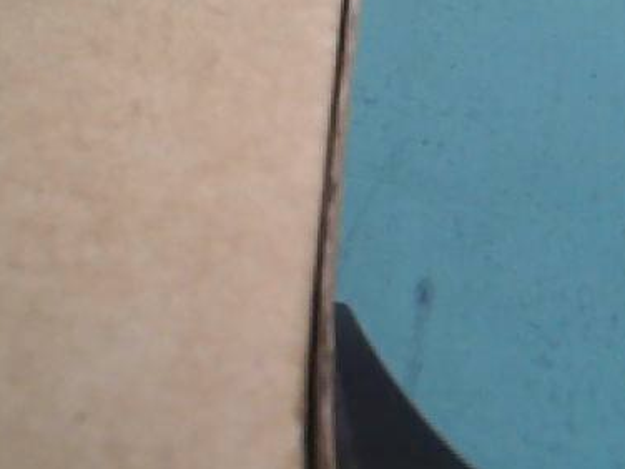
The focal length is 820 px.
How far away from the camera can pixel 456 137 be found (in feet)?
1.031

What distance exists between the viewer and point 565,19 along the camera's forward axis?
0.343m

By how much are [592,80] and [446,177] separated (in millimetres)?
79

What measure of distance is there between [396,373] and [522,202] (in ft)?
0.269

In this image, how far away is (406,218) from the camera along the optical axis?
0.982 ft

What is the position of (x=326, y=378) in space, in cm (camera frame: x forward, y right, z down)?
(9.3, 0.1, 1.6)

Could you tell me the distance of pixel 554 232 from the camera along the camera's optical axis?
307 mm

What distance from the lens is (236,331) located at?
7.9 cm

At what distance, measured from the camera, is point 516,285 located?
0.297 meters

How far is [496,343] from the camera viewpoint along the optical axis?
0.948 ft

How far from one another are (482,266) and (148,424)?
0.237 metres

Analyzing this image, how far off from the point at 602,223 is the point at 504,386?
75 millimetres

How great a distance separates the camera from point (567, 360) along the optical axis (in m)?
0.291

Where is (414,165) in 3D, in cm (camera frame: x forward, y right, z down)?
(30.7, 3.8, -2.6)

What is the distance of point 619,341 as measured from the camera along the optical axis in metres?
0.297

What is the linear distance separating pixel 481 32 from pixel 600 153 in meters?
0.067

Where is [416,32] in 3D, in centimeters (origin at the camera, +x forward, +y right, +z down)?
(32.9, 4.2, -8.2)

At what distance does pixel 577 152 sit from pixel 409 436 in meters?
0.255
